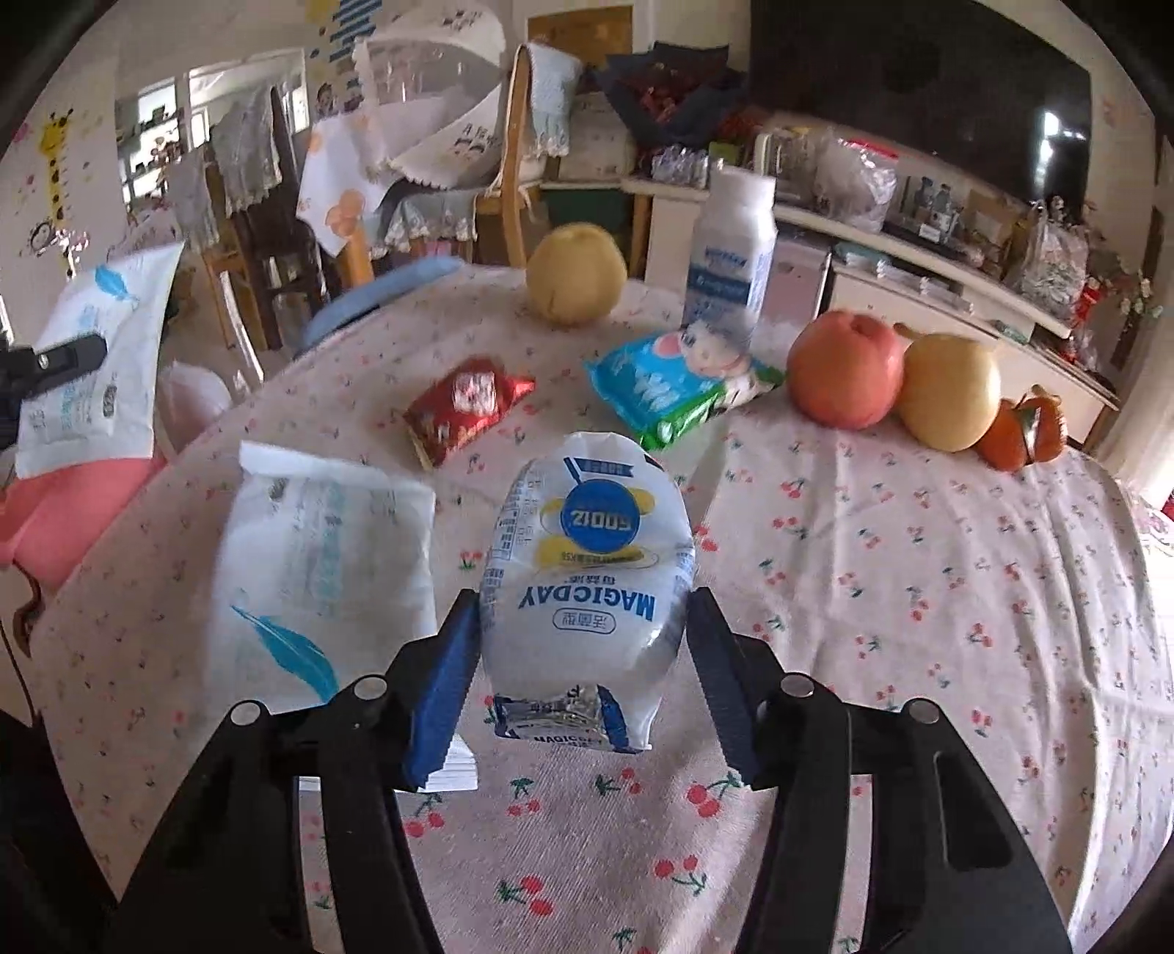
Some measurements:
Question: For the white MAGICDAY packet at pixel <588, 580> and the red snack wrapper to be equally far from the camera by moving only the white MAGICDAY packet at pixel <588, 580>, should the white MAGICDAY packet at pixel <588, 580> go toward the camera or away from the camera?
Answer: Away from the camera

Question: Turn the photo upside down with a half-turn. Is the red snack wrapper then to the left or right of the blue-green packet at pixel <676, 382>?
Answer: Right

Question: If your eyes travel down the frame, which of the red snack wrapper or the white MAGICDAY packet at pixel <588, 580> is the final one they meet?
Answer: The white MAGICDAY packet

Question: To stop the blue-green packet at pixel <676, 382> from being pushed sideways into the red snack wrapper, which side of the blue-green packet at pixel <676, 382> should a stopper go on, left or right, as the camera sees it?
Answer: Left

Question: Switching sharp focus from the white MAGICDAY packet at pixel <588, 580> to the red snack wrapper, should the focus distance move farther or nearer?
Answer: Farther

